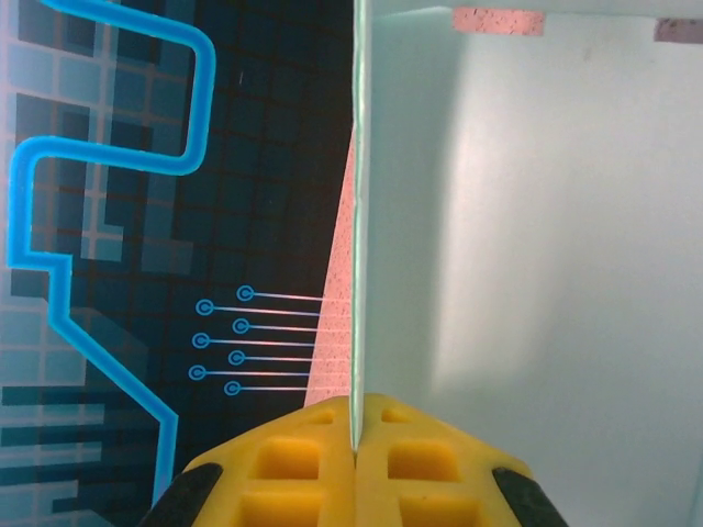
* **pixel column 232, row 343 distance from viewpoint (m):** 0.458
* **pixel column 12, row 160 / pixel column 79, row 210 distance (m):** 0.062
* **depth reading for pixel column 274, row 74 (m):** 0.407
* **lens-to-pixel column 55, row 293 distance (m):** 0.392
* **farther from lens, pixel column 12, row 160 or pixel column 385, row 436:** pixel column 12, row 160
